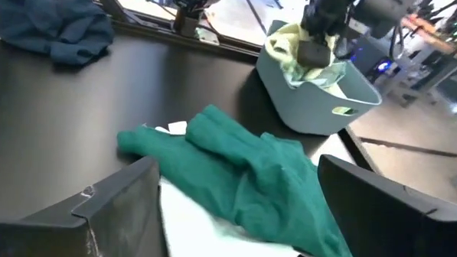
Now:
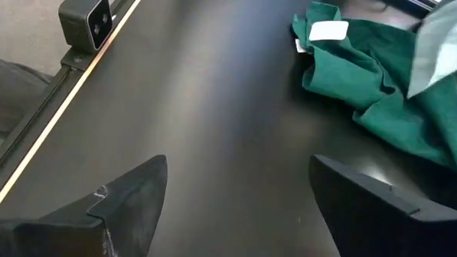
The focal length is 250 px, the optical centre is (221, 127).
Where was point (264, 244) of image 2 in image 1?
out of view
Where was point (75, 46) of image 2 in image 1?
out of view
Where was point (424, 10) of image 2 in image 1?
[253, 58]
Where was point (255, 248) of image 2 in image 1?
out of view
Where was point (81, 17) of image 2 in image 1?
out of view
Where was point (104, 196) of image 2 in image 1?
on the gripper
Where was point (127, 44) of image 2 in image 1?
out of view
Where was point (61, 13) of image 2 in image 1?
out of view
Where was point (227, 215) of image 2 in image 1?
out of view
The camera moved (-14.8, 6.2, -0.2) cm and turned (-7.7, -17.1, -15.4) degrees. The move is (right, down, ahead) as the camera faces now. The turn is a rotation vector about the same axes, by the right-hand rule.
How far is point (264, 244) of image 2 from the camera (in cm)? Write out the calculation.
In image 1: out of view, so can't triangulate
Depth by eye ≈ 22.8 cm
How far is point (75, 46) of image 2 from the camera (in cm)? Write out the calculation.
In image 1: out of view, so can't triangulate
Depth by eye ≈ 24.9 cm
